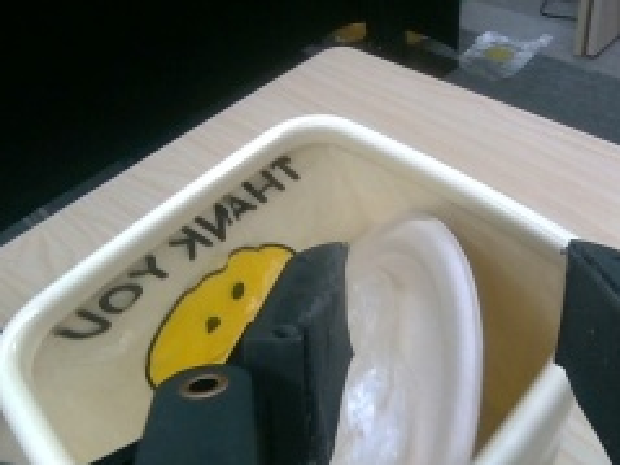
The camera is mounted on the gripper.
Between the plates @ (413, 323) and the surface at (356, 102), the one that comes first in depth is the plates @ (413, 323).
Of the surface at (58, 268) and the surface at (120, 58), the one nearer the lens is the surface at (58, 268).
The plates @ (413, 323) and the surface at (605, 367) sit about 0.12 m from each other.
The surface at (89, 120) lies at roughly 1.30 m from the camera.
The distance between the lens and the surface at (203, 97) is 1.46 m.
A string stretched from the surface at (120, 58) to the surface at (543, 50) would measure 1.20 m.
